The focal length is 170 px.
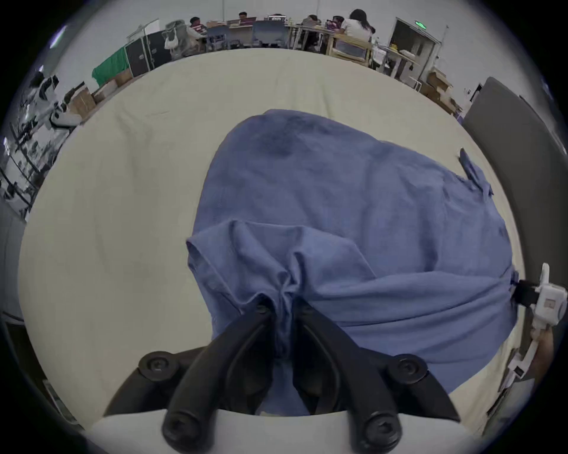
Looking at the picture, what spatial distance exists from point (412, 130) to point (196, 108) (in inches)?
13.58

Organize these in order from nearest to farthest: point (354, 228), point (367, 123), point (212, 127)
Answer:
point (354, 228)
point (212, 127)
point (367, 123)

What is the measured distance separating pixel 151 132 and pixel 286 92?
0.661ft

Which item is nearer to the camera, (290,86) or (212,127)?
(212,127)

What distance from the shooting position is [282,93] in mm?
197

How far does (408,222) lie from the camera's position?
117 mm

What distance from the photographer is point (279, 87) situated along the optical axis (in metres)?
0.207

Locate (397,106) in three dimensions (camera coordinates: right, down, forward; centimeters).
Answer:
(24.5, -26.2, 24.6)

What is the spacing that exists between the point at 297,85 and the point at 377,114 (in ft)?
0.462

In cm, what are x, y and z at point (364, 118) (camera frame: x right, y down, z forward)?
(11.5, -15.6, 18.8)

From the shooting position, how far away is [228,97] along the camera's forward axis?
186 mm

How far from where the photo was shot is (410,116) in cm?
23.6

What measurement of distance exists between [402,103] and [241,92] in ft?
1.228

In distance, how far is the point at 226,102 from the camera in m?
0.178

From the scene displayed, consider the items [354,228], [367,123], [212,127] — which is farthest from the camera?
[367,123]

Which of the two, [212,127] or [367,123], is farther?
[367,123]

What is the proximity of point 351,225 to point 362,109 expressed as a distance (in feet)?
0.714

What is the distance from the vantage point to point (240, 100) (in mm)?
181

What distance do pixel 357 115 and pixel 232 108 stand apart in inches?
6.70

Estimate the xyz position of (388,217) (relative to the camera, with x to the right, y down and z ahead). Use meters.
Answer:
(0.083, -0.008, 0.117)

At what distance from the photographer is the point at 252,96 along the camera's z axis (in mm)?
188

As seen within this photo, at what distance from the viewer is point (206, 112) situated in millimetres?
168

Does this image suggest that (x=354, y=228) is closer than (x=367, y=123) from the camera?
Yes
